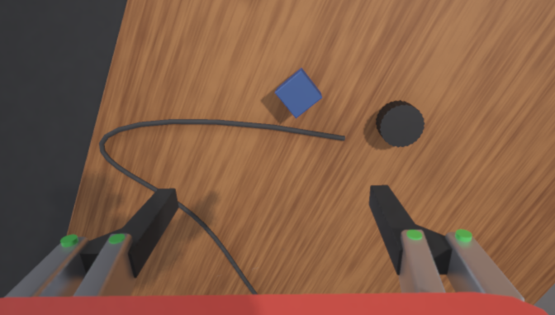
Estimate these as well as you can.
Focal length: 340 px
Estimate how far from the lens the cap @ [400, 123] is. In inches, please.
The camera is 12.4 in from the cap @ [400, 123].

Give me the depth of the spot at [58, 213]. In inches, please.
Depth: 60.1 in.

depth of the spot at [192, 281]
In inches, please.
The spot at [192, 281] sits about 16.7 in away.

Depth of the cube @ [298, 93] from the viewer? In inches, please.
12.0 in or so.

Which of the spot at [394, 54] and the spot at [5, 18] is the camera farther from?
The spot at [5, 18] is more distant.

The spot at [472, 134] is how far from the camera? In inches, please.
Somewhere near 13.1 in.

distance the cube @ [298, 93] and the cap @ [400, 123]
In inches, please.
The distance is about 3.9 in.

